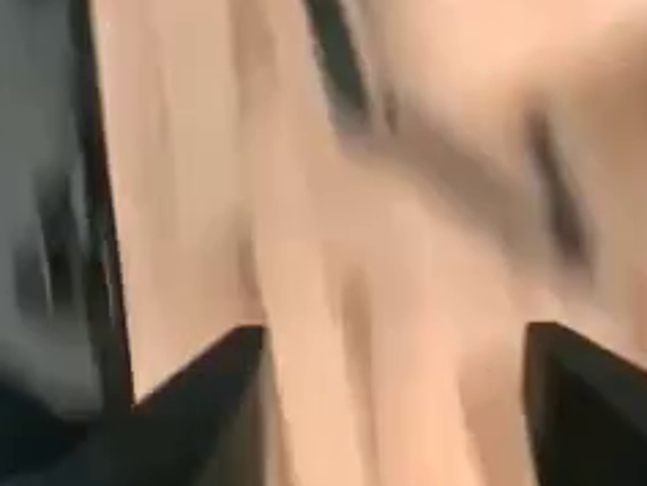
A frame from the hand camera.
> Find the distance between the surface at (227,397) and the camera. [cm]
8.3 centimeters
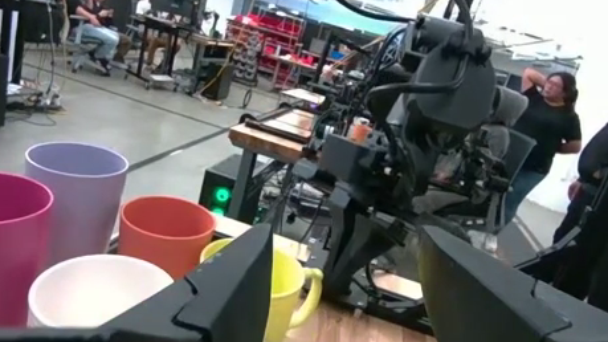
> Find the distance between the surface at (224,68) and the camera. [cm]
573.4 centimeters
